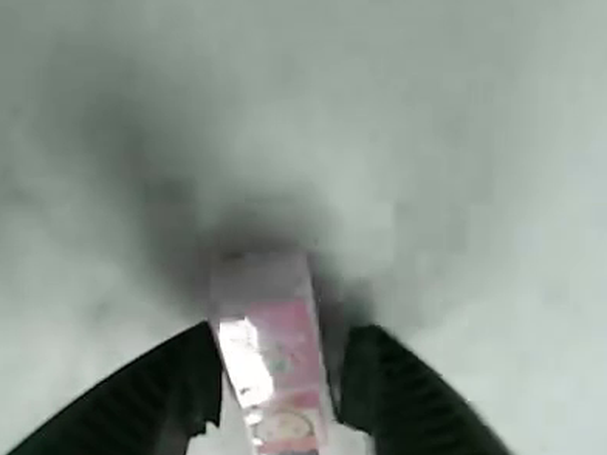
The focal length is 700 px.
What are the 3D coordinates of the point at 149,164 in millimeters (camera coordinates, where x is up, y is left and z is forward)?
(11, 26, 118)

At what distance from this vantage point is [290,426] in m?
0.125

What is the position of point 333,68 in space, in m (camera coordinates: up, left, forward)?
(0.025, -0.005, 0.111)

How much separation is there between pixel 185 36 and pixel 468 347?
0.075 metres

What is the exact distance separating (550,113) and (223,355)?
6.7cm

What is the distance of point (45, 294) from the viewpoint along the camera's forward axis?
0.432 feet

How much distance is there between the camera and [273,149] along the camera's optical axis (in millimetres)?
117

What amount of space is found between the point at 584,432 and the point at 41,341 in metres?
0.109

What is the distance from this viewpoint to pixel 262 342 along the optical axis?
4.73 inches

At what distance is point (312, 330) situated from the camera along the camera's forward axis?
119 mm

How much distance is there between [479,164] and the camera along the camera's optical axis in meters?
0.118

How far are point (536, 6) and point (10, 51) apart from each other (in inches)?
3.21

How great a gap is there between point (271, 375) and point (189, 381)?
0.015 m

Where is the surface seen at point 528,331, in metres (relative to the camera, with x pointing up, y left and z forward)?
(-0.019, -0.041, 0.130)

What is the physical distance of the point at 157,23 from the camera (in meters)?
0.109

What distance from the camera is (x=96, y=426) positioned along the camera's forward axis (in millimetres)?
101

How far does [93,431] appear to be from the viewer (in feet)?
0.326

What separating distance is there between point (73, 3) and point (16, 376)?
7.5cm
